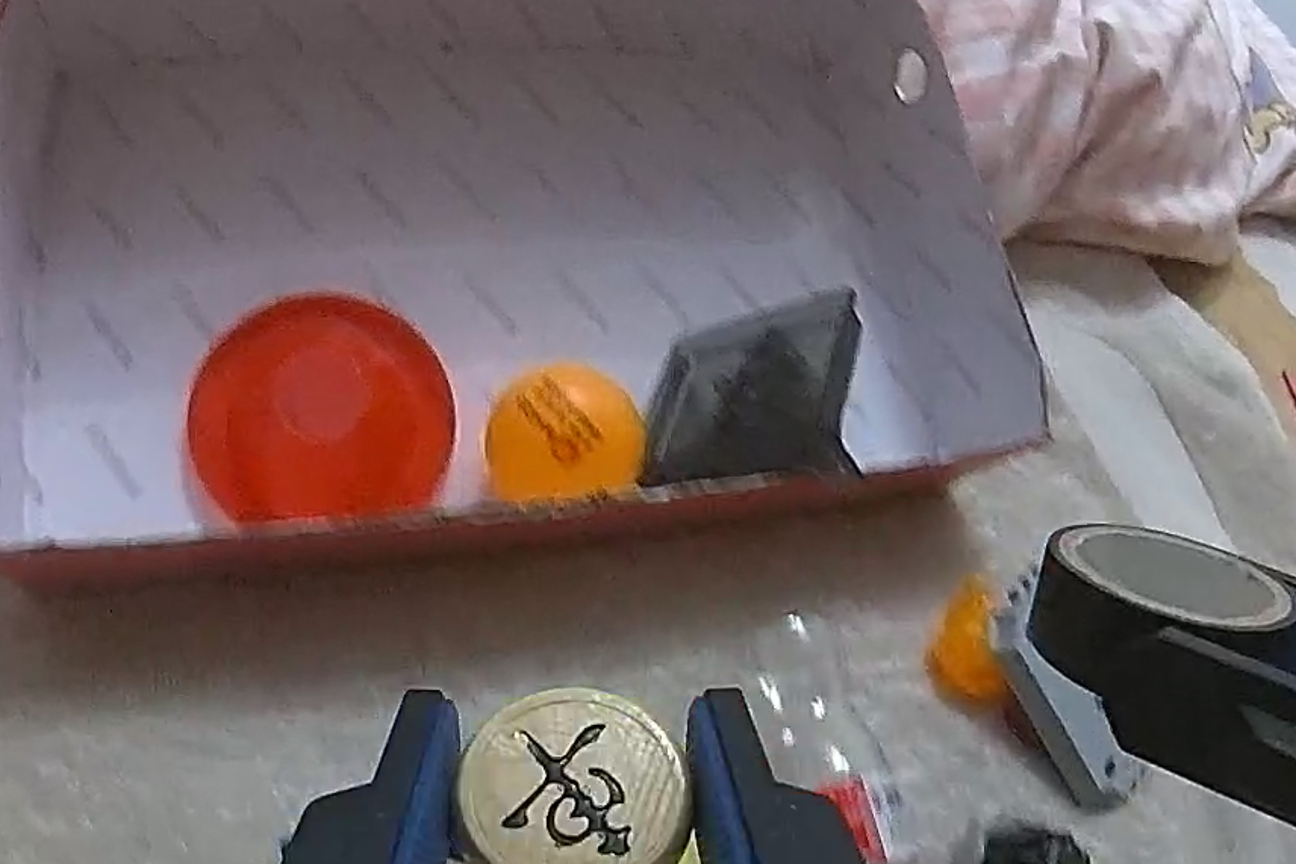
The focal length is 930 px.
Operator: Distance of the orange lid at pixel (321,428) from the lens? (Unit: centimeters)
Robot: I'd say 21.5 cm.
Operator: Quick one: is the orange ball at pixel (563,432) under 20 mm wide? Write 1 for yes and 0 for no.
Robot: 0
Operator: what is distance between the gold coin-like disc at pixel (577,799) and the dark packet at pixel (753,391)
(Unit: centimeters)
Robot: About 14.6 cm apart.
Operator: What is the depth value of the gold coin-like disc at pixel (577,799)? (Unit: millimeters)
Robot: Estimated at 109 mm.
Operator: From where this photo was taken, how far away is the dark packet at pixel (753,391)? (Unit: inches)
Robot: Approximately 9.2 in.
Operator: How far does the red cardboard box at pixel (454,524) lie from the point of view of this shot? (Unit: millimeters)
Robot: Maybe 195 mm.
